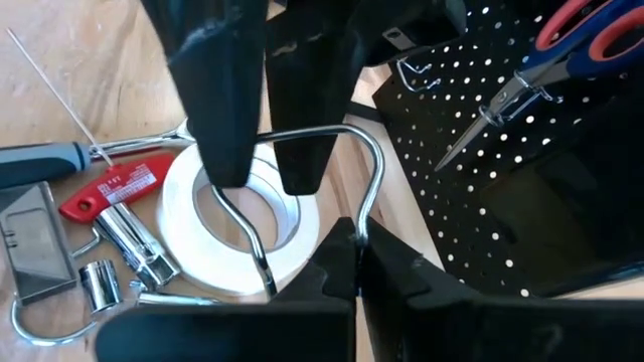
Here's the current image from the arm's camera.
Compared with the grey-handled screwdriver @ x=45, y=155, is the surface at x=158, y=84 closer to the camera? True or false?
False

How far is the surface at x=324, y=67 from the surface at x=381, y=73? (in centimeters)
50 centimetres

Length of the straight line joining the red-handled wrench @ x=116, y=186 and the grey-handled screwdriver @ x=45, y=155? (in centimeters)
4 centimetres

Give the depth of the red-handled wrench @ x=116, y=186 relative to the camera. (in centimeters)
21 centimetres

